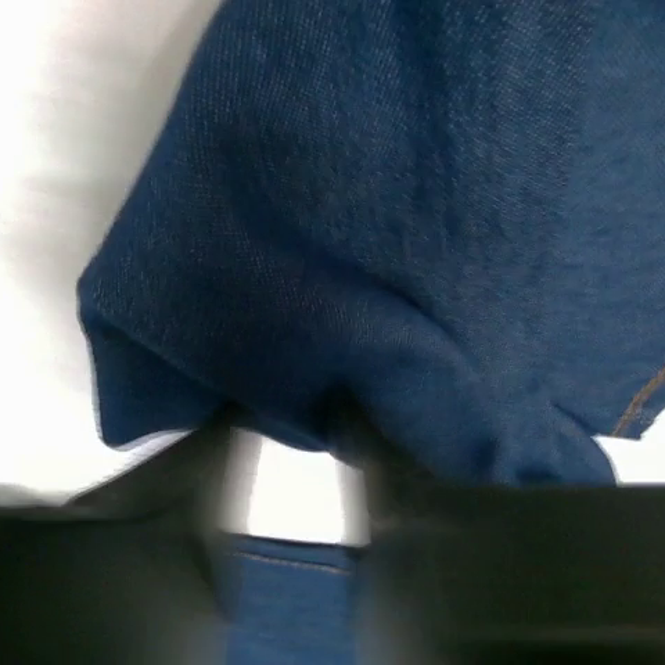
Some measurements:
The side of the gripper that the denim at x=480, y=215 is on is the right.
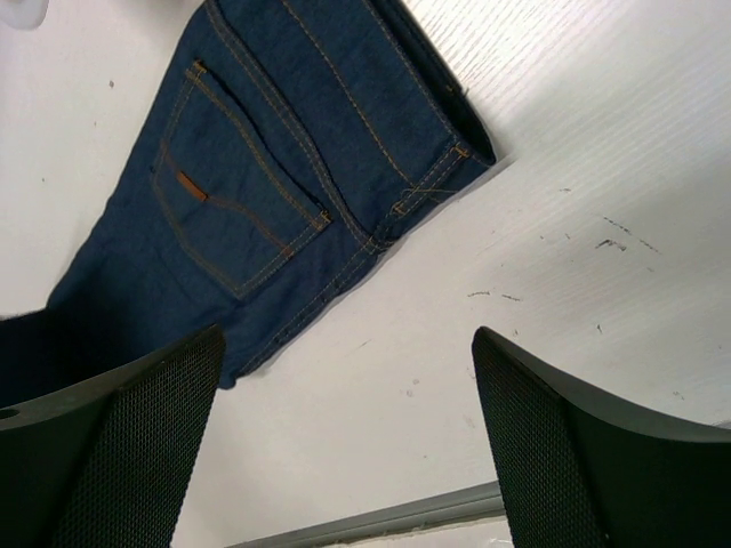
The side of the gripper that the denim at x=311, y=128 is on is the left.
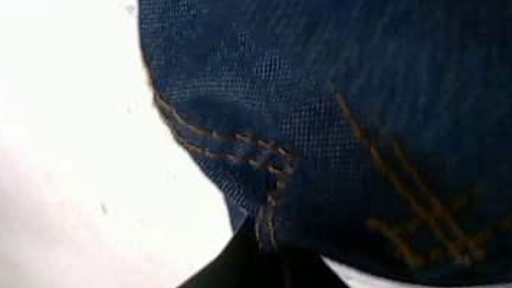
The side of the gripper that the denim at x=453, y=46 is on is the right.
